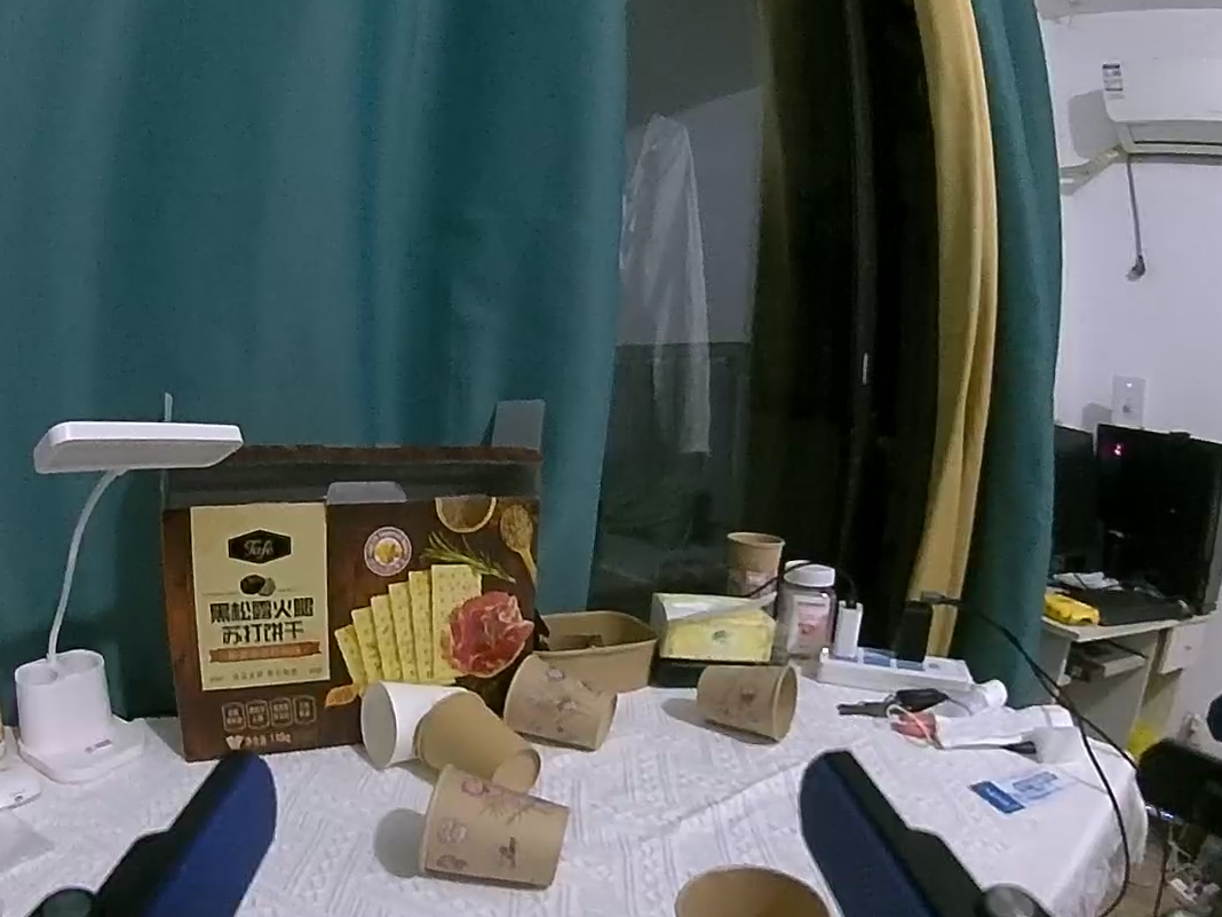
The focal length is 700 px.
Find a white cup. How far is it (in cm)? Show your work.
Position in the image: (393, 710)
Opposite edges: (407, 761), (412, 683)
Span in the image = sqrt((412 - 407)**2 + (761 - 683)**2) = 78 px
True span ~ 6.3 cm
Distance from the camera = focal length * true span / span in the image = 700 * 6.3 / 78 = 56.5 cm
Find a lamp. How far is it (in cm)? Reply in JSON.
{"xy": [74, 741], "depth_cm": 48.0}
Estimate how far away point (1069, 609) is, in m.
1.08
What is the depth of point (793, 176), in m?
1.28
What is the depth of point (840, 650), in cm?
77.0
